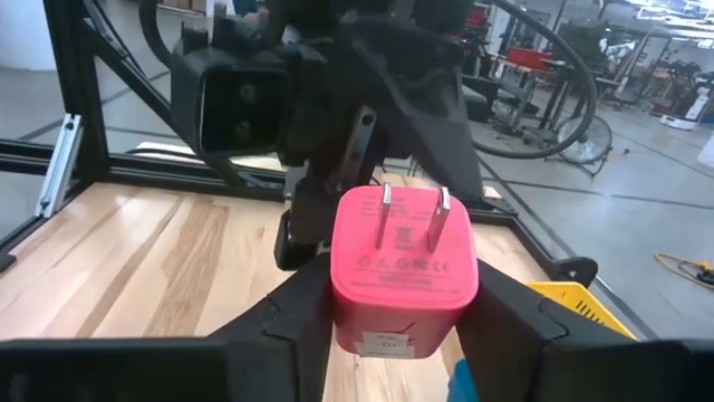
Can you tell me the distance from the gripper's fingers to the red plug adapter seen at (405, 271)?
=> roughly 1.0 inches
